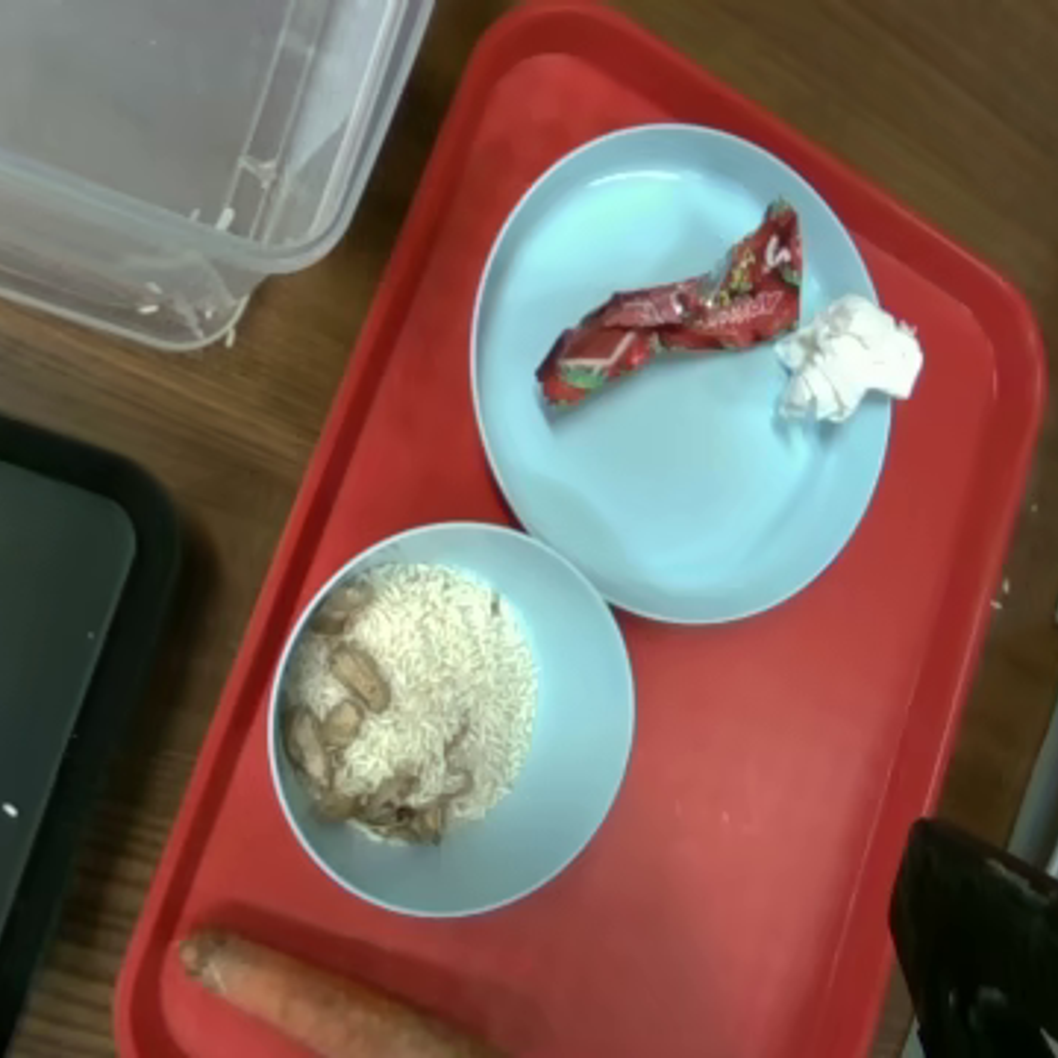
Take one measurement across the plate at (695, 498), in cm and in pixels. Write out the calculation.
Actual size ≈ 18.4 cm
Opposite edges: (646, 126), (709, 622)
Size in pixels = √((709 − 646)² + (622 − 126)²) = 500 px
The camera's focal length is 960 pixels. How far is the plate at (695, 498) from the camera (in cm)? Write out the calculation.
Distance from the camera = focal length × actual size ÷ size in pixels = 960 × 18.4 ÷ 500 = 35.3 cm
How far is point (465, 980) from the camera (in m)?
0.338
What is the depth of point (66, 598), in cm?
29.0
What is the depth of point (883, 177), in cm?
41.7
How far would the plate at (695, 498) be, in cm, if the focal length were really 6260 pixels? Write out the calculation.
Distance from the camera = focal length × actual size ÷ size in pixels = 6260 × 18.4 ÷ 500 = 230.4 cm
